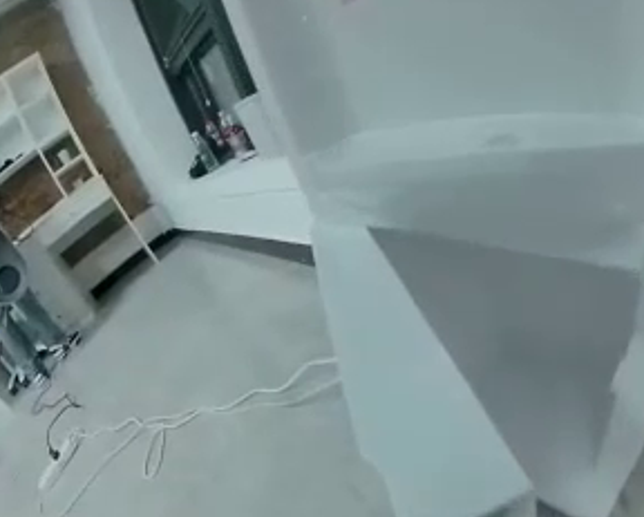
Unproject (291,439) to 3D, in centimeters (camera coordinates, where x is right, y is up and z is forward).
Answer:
(-7.8, -34.4, 62.2)

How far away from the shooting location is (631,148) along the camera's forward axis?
0.301ft

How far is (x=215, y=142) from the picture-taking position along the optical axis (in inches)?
82.05

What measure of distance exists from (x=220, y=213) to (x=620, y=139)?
1.807m

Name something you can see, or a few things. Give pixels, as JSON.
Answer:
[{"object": "door", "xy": [439, 374]}]

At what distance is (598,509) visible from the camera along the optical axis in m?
0.214

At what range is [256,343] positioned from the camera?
3.269 feet

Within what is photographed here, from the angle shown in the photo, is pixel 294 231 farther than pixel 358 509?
Yes

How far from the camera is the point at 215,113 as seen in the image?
2.179m

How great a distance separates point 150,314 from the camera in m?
1.727

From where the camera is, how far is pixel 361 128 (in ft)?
0.809

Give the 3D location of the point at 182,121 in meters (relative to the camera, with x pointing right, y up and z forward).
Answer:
(-0.887, 0.859, 2.259)

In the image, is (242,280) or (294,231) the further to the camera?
(242,280)

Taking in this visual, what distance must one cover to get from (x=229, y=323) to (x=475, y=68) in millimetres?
1142

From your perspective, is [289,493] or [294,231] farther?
[294,231]

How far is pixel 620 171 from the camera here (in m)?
0.099

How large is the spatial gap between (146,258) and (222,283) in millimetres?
1871

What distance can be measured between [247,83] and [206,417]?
51.73 inches
